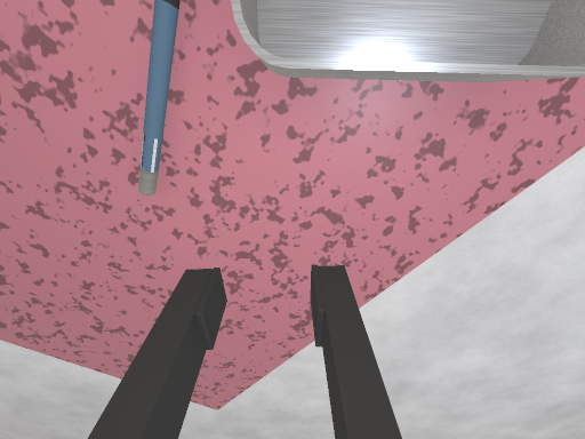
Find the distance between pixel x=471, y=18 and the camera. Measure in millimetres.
approx. 87 millimetres
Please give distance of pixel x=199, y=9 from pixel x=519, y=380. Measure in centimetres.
approx. 38.5 centimetres
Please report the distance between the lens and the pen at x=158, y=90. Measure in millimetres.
approx. 95 millimetres
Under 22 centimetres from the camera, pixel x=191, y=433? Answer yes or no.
no
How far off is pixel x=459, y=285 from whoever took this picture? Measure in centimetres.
approx. 16.2 centimetres
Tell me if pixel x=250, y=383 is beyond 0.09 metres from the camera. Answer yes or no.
yes
